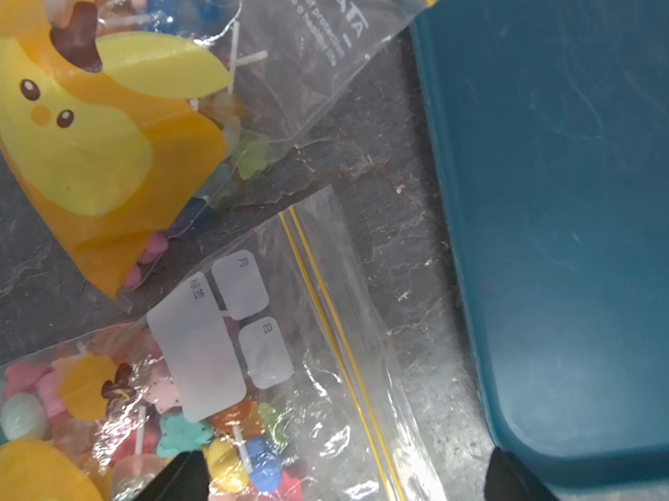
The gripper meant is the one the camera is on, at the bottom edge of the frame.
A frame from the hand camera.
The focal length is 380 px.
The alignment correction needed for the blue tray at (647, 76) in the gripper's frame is thirteen centimetres right and eight centimetres up.
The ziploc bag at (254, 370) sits nine centimetres from the gripper's fingertips.
